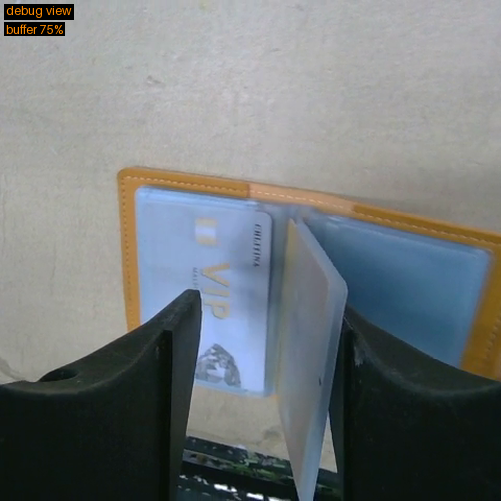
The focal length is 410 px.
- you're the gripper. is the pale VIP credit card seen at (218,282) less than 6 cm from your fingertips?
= Yes.
